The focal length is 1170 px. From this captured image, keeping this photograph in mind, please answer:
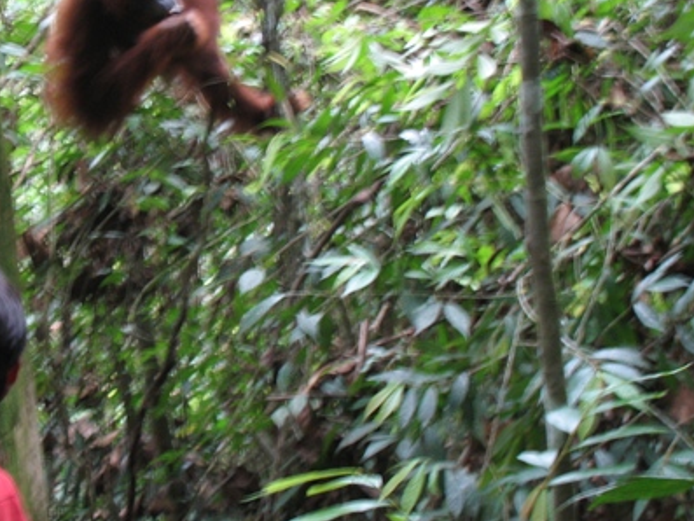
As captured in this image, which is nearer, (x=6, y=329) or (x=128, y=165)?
(x=6, y=329)

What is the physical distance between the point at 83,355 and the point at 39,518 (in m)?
1.08

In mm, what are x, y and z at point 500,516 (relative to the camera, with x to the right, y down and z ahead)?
(237, 398, 1880)

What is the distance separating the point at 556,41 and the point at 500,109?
317mm

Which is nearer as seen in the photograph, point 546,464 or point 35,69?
point 546,464

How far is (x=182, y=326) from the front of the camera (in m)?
2.98

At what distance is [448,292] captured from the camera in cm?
235

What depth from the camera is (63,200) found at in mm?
3449

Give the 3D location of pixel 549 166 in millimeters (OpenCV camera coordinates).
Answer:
(410, -192, 2436)

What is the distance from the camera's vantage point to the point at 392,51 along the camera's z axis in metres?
2.76

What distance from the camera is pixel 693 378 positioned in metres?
2.07

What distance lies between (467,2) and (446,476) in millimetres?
1675

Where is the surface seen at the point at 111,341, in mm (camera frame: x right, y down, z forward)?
(-666, 230, 3276)

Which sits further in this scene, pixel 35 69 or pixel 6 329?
pixel 35 69

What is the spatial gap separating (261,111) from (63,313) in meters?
0.82

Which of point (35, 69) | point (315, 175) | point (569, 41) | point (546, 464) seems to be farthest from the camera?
point (35, 69)

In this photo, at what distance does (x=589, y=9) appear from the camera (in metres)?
2.44

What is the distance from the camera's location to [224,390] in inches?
119

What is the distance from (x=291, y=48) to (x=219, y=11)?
59 centimetres

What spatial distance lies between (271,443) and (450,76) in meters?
0.98

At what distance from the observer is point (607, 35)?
2463 mm

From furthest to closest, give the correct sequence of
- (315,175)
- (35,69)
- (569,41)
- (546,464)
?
(35,69)
(315,175)
(569,41)
(546,464)

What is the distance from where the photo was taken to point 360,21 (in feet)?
10.4
